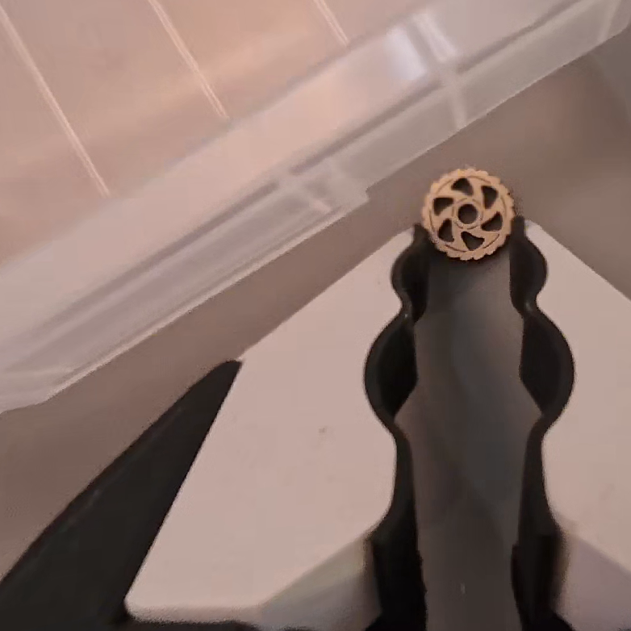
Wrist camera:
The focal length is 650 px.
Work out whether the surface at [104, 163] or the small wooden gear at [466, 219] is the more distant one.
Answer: surface at [104, 163]
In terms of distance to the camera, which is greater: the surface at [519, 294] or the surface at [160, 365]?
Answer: surface at [160, 365]
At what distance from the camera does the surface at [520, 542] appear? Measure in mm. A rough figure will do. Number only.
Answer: 144
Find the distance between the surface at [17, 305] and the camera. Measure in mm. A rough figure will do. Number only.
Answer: 124
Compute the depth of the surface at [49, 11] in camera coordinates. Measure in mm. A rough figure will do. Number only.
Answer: 181
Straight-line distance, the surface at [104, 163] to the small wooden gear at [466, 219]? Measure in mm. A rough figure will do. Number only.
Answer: 90
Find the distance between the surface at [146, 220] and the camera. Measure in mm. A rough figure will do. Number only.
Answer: 117
